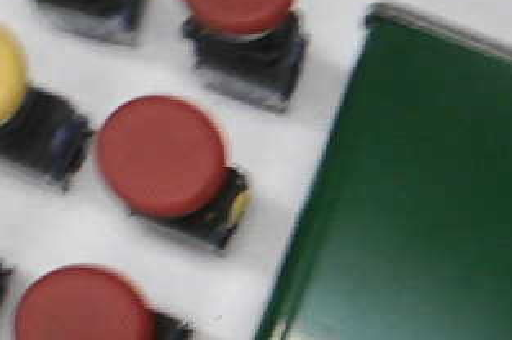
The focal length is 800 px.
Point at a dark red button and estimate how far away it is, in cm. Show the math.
Pixel: (84, 327)
Opposite edges: (15, 330), (152, 330)
Apparent size = 152 - 15 = 137 px
Physical size ≈ 3.8 cm
Distance from the camera = focal length * physical size / apparent size = 800 * 3.8 / 137 = 22.2 cm
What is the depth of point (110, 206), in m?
0.31
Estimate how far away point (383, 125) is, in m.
0.25
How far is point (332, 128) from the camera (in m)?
0.25
